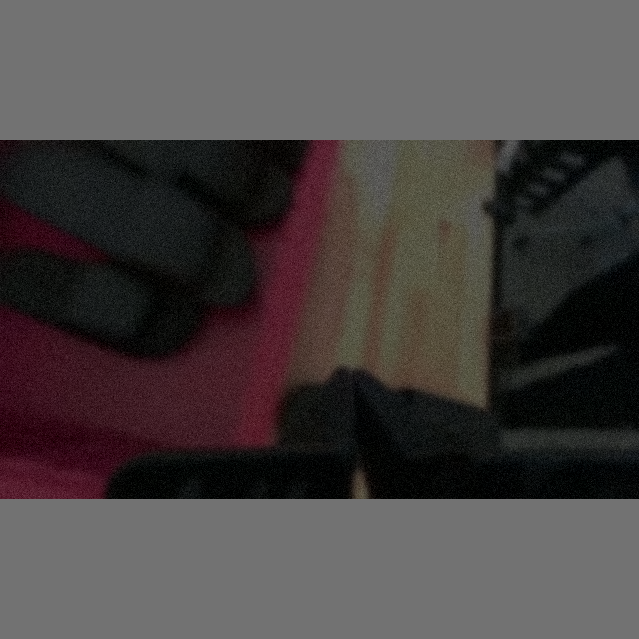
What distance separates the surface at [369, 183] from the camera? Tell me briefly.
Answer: Maybe 19.9 in.
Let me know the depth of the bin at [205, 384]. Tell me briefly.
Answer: Somewhere near 16.3 in.
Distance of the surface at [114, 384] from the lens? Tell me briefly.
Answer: About 15.9 in.
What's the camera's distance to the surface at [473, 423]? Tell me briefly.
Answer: That's 16.1 in.
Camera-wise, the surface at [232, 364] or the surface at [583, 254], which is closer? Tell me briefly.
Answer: The surface at [232, 364] is closer.
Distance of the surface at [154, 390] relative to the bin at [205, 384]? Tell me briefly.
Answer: Approximately 2.5 in.
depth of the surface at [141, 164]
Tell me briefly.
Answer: Around 15.3 in.
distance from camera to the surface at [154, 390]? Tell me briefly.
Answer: Maybe 16.0 in.
